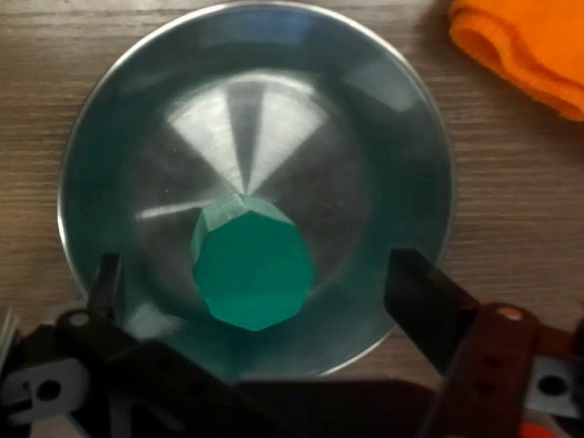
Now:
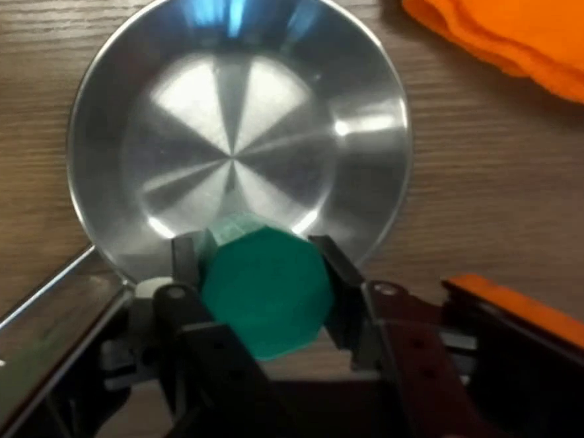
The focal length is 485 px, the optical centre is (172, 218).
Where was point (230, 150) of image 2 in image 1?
[243, 189]
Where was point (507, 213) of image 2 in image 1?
[550, 270]
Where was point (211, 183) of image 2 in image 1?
hidden
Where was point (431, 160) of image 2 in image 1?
[469, 208]
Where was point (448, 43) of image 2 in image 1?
[497, 79]
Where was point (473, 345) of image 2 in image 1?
on the gripper
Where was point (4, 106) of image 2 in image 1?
out of view
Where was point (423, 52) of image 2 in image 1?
[468, 88]
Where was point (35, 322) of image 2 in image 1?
hidden
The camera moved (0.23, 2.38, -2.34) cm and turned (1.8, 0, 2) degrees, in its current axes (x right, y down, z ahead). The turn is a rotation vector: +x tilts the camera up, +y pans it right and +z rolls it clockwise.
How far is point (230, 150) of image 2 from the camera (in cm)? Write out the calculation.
Match in image 1: (243, 189)
Lens distortion: small
With the camera's turn undone = (243, 189) rotated by (-1.8, 0, -2) degrees = (242, 202)
Disparity in y = 202 − 150 = 52 px
Pixels from centre = 202 − 218 = -16 px
Depth = (focal length × move down − pixels from centre × move ahead) / disparity = (485 × 2.38 − (-16) × (-2.34)) / 52 = (1154.3 − 37.44) / 52 = 1116.86 / 52 = 21.5 cm
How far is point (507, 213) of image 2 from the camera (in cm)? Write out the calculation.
Match in image 1: (550, 270)
Lens distortion: small
With the camera's turn undone = (550, 270) rotated by (-1.8, 0, -2) degrees = (553, 272)
Disparity in y = 272 − 213 = 59 px
Pixels from centre = 272 − 218 = 54 px
Depth = (focal length × move down − pixels from centre × move ahead) / disparity = (485 × 2.38 − 54 × (-2.34)) / 59 = (1154.3 − (-126.36)) / 59 = 1280.66 / 59 = 21.7 cm
